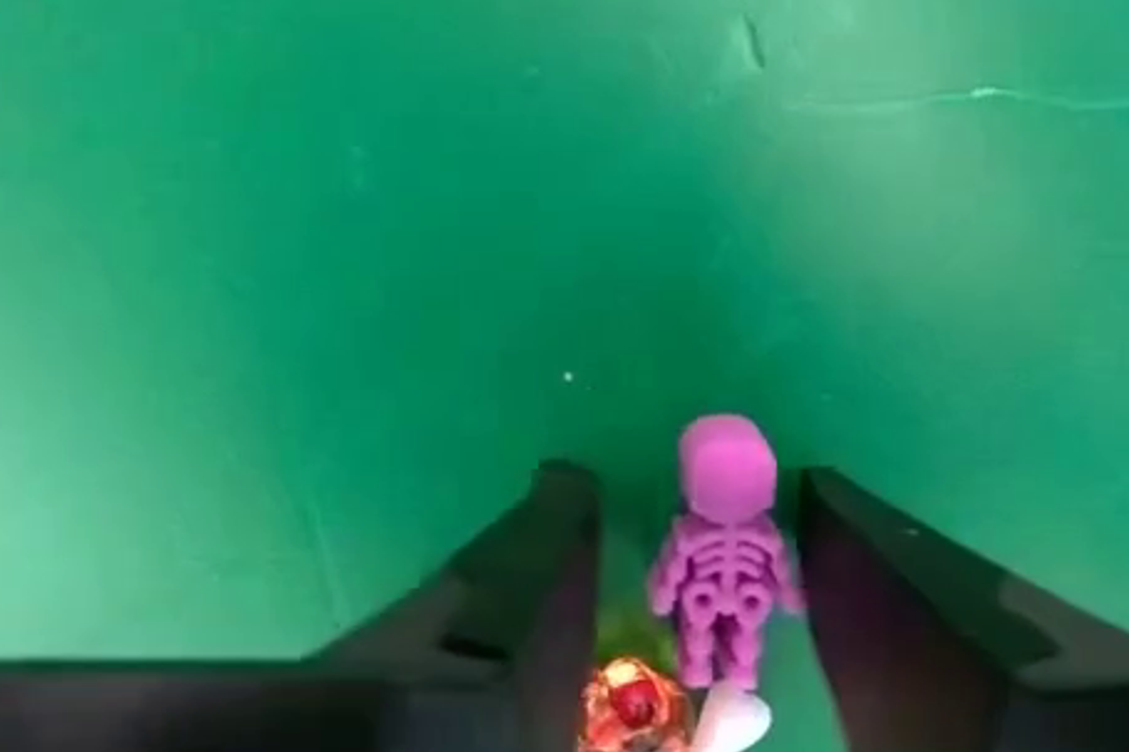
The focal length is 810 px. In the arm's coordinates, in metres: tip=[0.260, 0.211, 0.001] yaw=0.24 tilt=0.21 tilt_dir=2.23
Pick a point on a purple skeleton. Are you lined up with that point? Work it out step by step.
Purple skeleton: at (720, 554)
Where the gripper would land: (706, 496)
Gap right in the picture: about 0.002 m
Gap up in the picture: about -0.001 m
Picture right, in the arm's axes = (cos(yaw), sin(yaw)) = (cos(0.24), sin(0.24)) = (0.971, 0.238)
Picture up, in the arm's axes = (-sin(yaw), cos(yaw)) = (-0.238, 0.971)
Move = gap right * picture right + gap up * picture up = 0.002 * (0.971, 0.238) + (-0.001) * (-0.238, 0.971) = (0.002, 0.000) m
Target = tip + move = (0.260, 0.211) + (0.002, 0.000) = (0.262, 0.211) m
Distance to move = sqrt(0.002^2 + 0.000^2) = 0.002 m
Lined up (within 0.02 m)? 0.002 < 0.02, so yes
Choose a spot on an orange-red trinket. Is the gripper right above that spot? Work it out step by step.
Orange-red trinket: at (631, 713)
Where the gripper would land: (706, 496)
Gap right in the picture: about -0.009 m
Gap up in the picture: about -0.026 m
Picture right, in the arm's axes = (cos(yaw), sin(yaw)) = (cos(0.24), sin(0.24)) = (0.971, 0.238)
Picture up, in the arm's axes = (-sin(yaw), cos(yaw)) = (-0.238, 0.971)
Move = gap right * picture right + gap up * picture up = -0.009 * (0.971, 0.238) + (-0.026) * (-0.238, 0.971) = (-0.003, -0.027) m
Target = tip + move = (0.260, 0.211) + (-0.003, -0.027) = (0.257, 0.184) m
Distance to move = sqrt((-0.003)^2 + (-0.027)^2) = 0.027 m
Lined up (within 0.02 m)? 0.027 >= 0.02, so no
